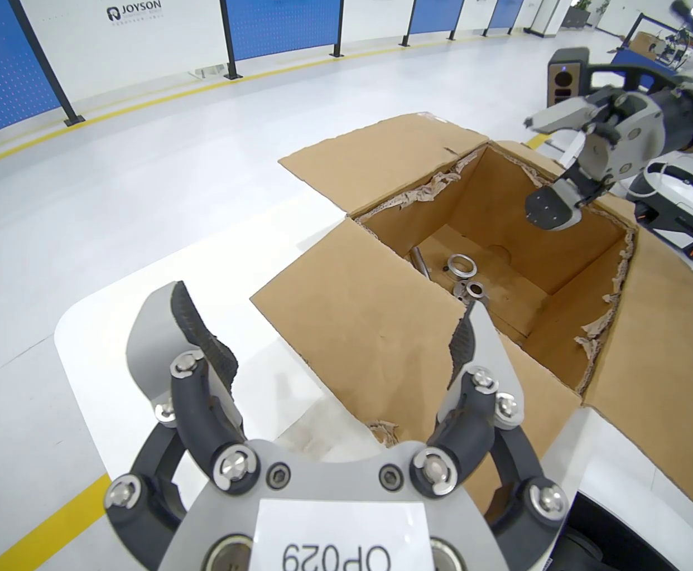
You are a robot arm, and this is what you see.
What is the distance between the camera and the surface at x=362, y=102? 95.3 in
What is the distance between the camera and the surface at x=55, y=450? 29.1 in
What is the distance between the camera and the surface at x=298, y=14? 101.2 in
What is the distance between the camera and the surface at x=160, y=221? 51.9 in
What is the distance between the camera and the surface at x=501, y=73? 133.3 in
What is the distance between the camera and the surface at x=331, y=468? 2.6 in
